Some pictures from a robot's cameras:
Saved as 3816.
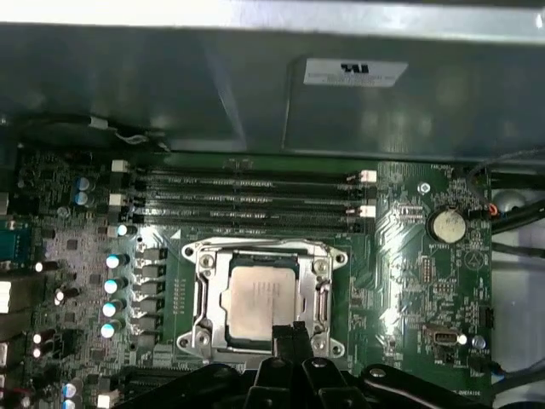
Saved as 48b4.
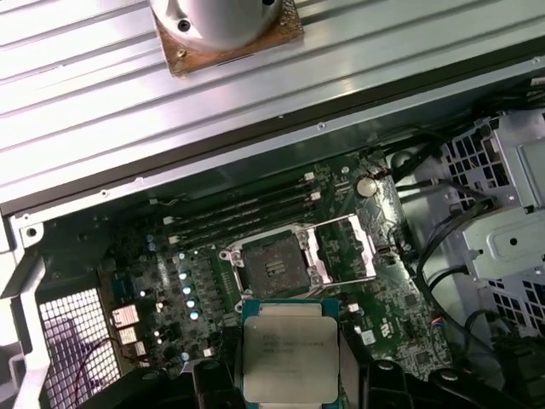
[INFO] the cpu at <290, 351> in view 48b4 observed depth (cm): 15.0
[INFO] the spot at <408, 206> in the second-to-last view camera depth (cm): 21.3
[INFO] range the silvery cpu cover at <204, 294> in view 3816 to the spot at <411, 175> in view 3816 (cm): 14.9
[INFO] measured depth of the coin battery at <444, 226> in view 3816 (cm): 20.6
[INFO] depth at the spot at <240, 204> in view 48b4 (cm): 34.9
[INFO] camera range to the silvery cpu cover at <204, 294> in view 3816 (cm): 20.5
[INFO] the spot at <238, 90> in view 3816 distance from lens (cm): 12.4
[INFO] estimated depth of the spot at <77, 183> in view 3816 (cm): 20.7
